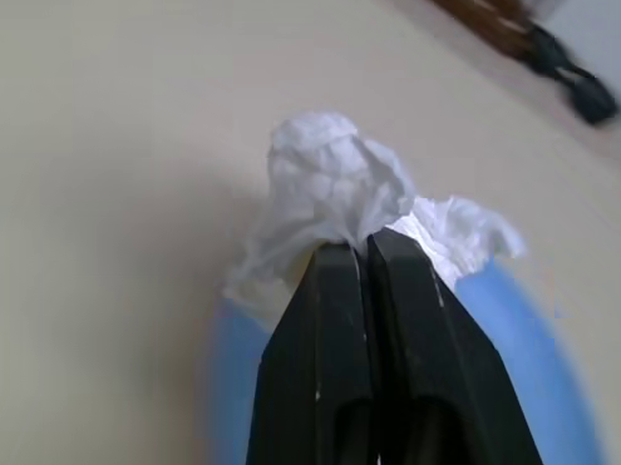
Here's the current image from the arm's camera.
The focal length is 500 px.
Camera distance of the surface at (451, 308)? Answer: 71 mm
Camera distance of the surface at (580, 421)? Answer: 247 mm
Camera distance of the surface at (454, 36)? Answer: 517 mm
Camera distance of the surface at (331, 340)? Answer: 64 mm
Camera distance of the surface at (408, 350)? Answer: 63 mm
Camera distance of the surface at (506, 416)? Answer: 60 mm
